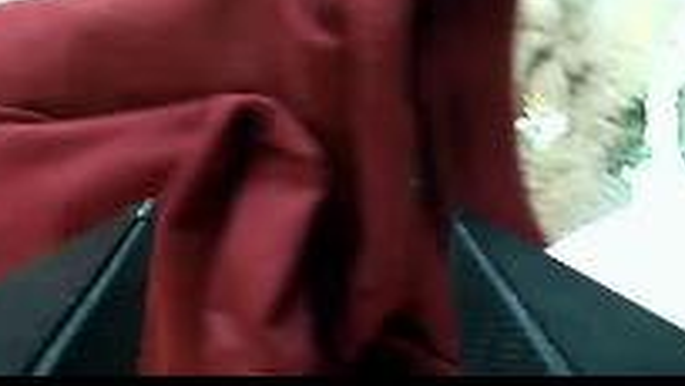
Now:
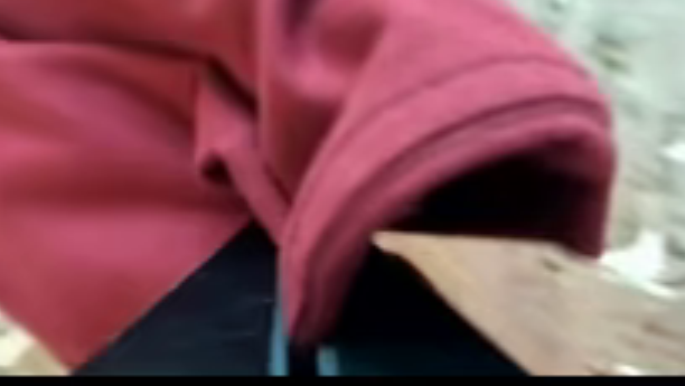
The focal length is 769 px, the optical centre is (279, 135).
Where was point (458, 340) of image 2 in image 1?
on the gripper
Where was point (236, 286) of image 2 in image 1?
on the gripper
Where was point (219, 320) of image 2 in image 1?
on the gripper
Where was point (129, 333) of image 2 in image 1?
on the gripper
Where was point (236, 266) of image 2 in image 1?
on the gripper
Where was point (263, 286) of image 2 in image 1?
on the gripper
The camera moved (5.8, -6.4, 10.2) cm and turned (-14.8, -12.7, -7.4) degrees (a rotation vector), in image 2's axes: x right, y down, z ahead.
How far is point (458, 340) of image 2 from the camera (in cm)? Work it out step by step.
Match in image 1: it moves with the camera, so can't triangulate
Depth ≈ 10.6 cm
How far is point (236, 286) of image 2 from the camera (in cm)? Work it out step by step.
Match in image 1: it moves with the camera, so can't triangulate
Depth ≈ 12.1 cm
